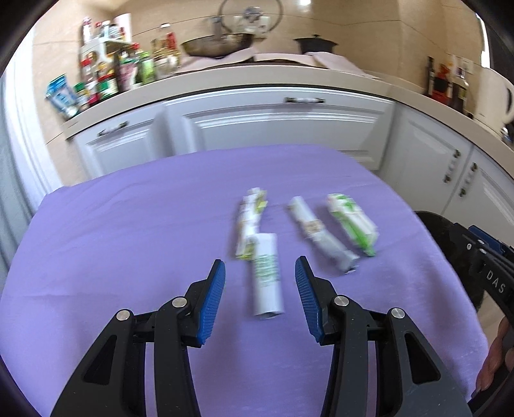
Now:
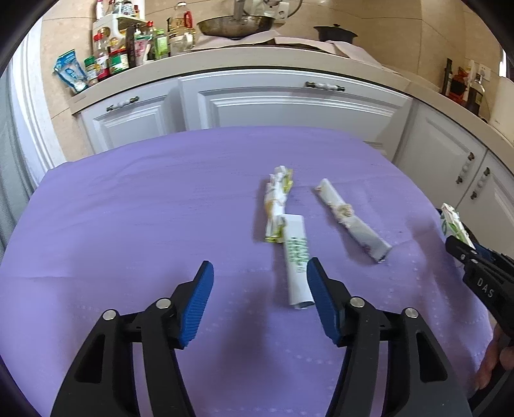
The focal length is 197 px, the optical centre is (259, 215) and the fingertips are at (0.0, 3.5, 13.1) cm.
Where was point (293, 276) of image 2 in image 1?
[261, 290]
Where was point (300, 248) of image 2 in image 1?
[269, 264]
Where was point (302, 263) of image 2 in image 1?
[269, 278]
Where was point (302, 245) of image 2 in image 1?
[271, 261]
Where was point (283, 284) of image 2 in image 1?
[251, 297]
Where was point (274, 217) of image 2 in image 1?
[244, 237]
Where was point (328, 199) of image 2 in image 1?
[299, 216]
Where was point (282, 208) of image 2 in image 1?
[255, 228]
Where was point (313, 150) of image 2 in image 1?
[289, 167]
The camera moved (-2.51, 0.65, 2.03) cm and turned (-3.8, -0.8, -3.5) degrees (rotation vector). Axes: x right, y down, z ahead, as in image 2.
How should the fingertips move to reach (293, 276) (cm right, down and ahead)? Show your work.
In image 1: (261, 290)
Lens distortion: too large to triangulate
Depth by eye ≈ 13.4 cm
Right of the camera ≈ 2.5 cm
Down from the camera ≈ 4.4 cm
From the fingertips = (right, down, depth) − fingertips = (2.5, 4.4, 13.4) − (0.0, 3.5, 13.1) = (2.5, 0.9, 0.3) cm
Is that point where the fingertips would close? maybe
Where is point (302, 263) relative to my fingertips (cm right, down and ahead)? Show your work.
In image 1: (269, 278)
Lens distortion: small
With the camera's turn undone = (269, 278) rotated by (3.8, 0.8, 3.5) degrees = (268, 264)
Parallax in x = 268 − 302 = -34 px
Pixels from centre = 268 − 259 = 9 px
Depth = (focal length × move right − pixels from centre × move ahead) / parallax = (197 × (-2.51) − 9 × 2.03) / (-34) = (-494.47 − 18.27) / (-34) = -512.74 / (-34) = 15.1 cm
Right of the camera ≈ 3.4 cm
Down from the camera ≈ 3.8 cm
From the fingertips = (right, down, depth) − fingertips = (3.4, 3.8, 15.1) − (0.0, 3.5, 13.1) = (3.4, 0.3, 2.0) cm
Is that point where the fingertips would close? no
